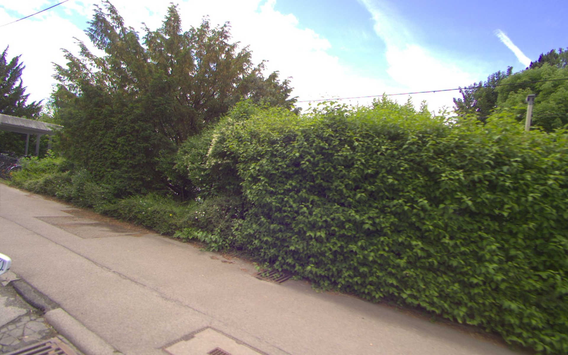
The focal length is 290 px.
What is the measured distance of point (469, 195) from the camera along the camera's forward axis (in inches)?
132

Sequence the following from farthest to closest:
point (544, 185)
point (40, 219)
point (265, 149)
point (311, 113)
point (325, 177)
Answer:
point (40, 219), point (311, 113), point (265, 149), point (325, 177), point (544, 185)

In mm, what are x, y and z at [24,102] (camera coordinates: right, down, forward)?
(-17711, -5456, 19854)

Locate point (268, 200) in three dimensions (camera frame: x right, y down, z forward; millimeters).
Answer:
(-266, 233, 4632)

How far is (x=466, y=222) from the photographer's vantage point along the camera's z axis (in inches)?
135

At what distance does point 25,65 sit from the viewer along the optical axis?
1869 cm

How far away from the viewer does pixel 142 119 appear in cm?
734

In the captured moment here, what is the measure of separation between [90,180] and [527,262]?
9.37m

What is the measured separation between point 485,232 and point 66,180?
11372 millimetres

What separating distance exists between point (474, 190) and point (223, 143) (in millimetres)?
4307

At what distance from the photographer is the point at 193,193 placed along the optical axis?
8.08 m

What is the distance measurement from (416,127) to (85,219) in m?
7.43

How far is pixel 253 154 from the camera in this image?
509 centimetres

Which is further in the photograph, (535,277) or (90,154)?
(90,154)

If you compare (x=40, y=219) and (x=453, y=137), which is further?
(x=40, y=219)

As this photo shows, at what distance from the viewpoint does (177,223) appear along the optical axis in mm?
6312

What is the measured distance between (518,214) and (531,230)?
19 cm

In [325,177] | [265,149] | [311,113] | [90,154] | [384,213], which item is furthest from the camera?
[90,154]

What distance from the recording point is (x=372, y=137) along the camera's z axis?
13.1 ft

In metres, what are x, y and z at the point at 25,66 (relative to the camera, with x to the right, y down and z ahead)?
(-16.53, -7.27, 18.58)

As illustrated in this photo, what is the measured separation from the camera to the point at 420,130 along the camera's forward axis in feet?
12.3

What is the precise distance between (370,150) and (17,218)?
725 centimetres

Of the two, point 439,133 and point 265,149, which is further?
point 265,149
